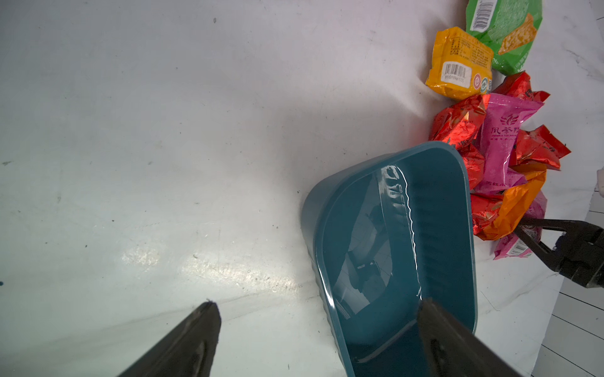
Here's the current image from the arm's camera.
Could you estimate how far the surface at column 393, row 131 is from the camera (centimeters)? around 23.3 centimeters
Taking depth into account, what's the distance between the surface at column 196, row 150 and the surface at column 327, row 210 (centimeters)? around 10.6 centimeters
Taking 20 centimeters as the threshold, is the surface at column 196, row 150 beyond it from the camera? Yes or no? no
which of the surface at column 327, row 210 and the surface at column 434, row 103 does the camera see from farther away the surface at column 434, row 103
